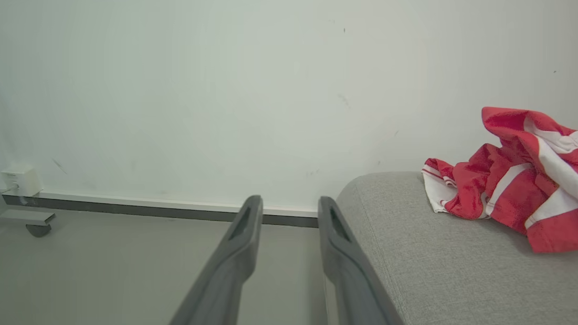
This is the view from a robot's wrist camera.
<question>For the point at [216, 136] and the seat @ [472, 282], which is farther from the camera?</question>
<answer>point at [216, 136]</answer>
<question>Distance from camera to the point at [424, 118]: does it exceed 100 centimeters? (yes/no)</question>
<answer>no</answer>
<question>How far off is the point at [325, 123] from whoever took this picture? In cm, please. Leave out the unit.</question>
<answer>73</answer>
<question>checking depth order, the point at [156, 152] or the point at [69, 284] nearer the camera?</question>
<answer>point at [69, 284]</answer>
<question>Depth to the point at [27, 241], please. In cm, please. Leave out the unit.</question>
<answer>75</answer>
